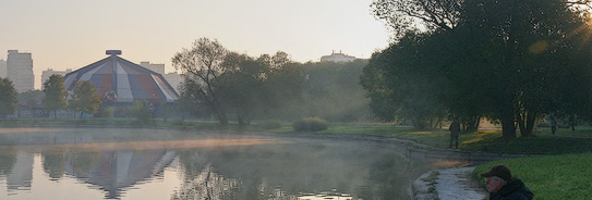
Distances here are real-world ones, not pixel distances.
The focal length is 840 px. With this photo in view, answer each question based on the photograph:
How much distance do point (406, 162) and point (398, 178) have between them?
7431 mm

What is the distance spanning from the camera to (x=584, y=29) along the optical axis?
112 ft

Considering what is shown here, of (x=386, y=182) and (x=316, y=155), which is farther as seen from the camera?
(x=316, y=155)

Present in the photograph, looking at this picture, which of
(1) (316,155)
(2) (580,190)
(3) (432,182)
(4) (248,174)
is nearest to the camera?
(2) (580,190)

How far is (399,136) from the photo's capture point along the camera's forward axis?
4625 centimetres

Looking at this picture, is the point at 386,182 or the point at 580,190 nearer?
the point at 580,190

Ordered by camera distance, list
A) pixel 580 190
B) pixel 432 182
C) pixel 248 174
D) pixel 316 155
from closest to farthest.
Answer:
pixel 580 190 < pixel 432 182 < pixel 248 174 < pixel 316 155

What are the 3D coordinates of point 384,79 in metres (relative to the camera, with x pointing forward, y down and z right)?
(43.00, -0.97, 4.26)

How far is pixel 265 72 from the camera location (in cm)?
7289

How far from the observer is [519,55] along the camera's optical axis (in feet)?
107

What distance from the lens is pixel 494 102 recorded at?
111 feet

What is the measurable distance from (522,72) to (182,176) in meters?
15.1

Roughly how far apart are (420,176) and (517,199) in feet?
46.2

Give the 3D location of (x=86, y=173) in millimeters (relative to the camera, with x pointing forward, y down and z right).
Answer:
(24313, 2169, -6157)

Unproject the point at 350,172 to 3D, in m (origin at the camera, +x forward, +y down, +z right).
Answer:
(25.94, 2.20, 1.60)

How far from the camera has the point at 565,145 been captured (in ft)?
102

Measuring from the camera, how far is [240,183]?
21411mm

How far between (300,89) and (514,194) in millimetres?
65789

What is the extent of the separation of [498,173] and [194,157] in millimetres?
24551

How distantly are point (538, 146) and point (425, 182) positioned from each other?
1217cm

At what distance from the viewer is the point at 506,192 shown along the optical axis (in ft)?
28.6

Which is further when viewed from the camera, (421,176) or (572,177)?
(421,176)

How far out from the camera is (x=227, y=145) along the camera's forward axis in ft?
143
